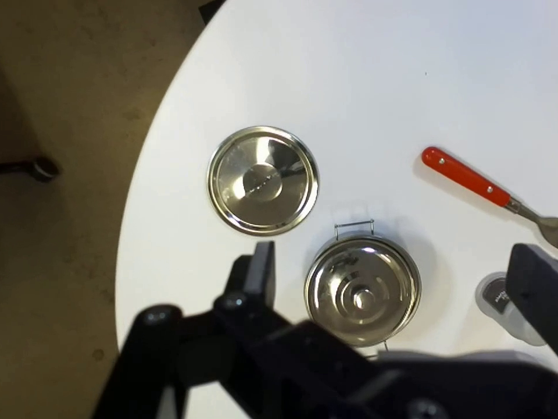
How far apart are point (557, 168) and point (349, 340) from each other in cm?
23.9

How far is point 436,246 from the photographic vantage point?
385 millimetres

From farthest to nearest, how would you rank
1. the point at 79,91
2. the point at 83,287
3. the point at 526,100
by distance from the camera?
the point at 83,287
the point at 79,91
the point at 526,100

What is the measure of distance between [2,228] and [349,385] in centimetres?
162.7

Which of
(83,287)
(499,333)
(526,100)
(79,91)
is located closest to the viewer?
(526,100)

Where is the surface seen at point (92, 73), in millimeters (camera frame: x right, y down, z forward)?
(-539, -397, 1289)

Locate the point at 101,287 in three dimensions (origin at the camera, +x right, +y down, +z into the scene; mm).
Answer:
(-582, 258, 1453)

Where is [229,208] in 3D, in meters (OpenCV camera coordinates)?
(-0.045, -0.001, 0.398)

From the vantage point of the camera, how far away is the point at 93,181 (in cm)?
136.9

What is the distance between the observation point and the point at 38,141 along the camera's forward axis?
135.6 cm

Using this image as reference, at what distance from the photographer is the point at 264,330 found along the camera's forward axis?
103 mm

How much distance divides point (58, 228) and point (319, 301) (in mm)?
1283

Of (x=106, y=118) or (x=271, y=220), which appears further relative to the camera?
(x=106, y=118)

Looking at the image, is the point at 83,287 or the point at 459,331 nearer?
the point at 459,331

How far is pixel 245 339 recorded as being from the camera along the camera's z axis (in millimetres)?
103

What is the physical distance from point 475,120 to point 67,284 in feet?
4.719

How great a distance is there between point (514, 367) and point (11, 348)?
1.792 m

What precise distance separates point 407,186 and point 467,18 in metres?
0.147

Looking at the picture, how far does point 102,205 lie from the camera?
4.543 ft

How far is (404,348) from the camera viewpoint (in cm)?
40.8

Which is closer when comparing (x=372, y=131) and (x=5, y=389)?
(x=372, y=131)

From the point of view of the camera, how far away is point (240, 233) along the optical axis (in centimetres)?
40.4

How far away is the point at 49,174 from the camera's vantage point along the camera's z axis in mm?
1335
